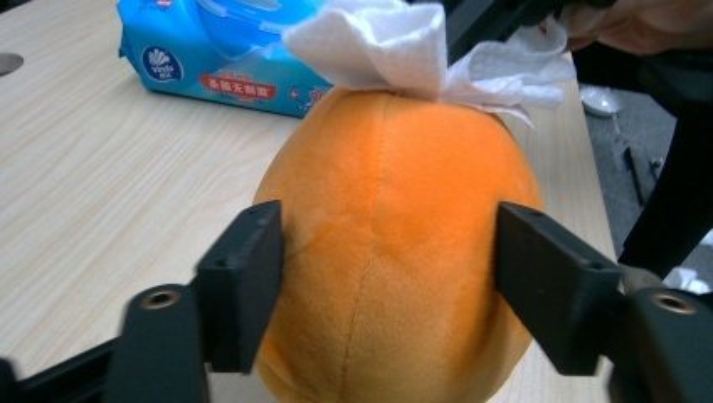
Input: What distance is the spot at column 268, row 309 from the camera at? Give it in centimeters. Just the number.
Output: 8.0
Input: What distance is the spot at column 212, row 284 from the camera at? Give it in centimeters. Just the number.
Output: 6.4
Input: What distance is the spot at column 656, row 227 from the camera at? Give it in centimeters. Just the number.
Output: 39.8
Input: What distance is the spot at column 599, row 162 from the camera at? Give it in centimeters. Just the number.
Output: 123.7
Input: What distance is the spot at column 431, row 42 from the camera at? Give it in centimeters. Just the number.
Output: 9.3
